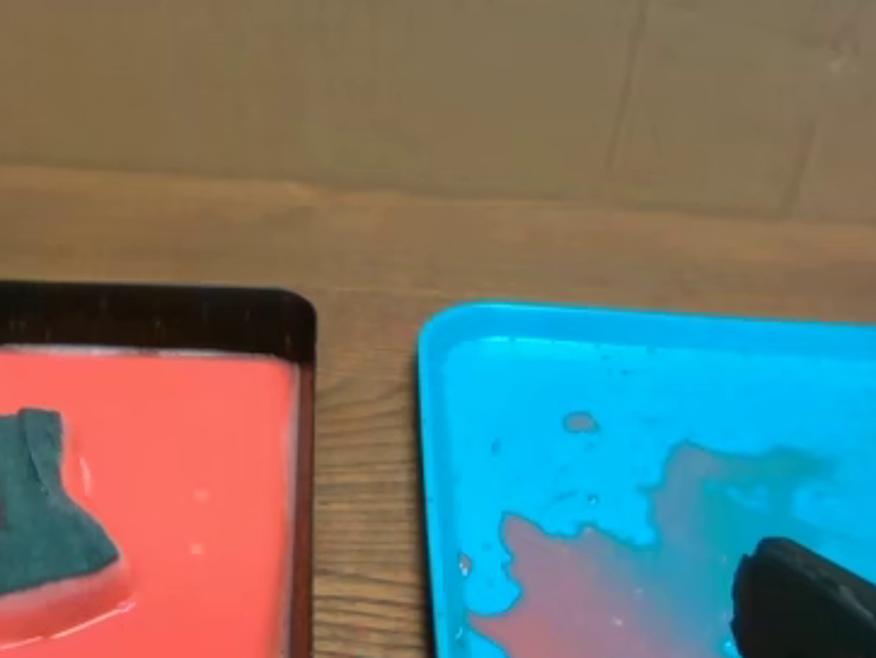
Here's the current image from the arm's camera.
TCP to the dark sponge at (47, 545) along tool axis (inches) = 5.1
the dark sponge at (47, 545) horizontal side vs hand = left
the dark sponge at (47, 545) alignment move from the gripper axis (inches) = 4.1 left, 4.7 down
